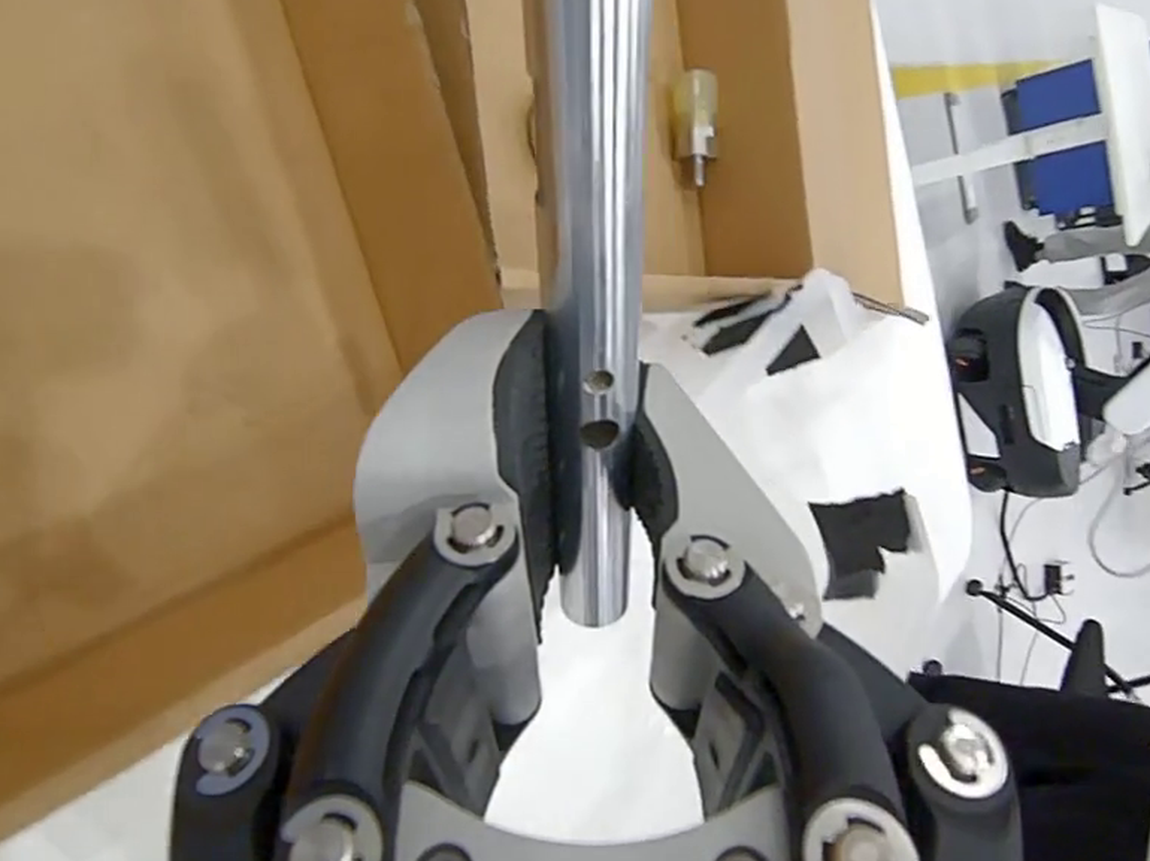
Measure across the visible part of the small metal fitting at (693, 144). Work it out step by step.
Physical size ~ 6.4 cm
Edge pixels: (693, 69), (693, 188)
Size in the image = 188 - 69 = 119 px
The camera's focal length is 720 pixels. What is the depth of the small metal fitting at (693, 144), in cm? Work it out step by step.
Depth = focal length * physical size / size in the image = 720 * 6.4 / 119 = 38.7 cm
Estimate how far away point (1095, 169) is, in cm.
315.6
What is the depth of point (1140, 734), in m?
0.875
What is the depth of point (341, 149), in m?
0.253
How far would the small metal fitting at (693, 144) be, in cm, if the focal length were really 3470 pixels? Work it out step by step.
Depth = focal length * physical size / size in the image = 3470 * 6.4 / 119 = 186.6 cm
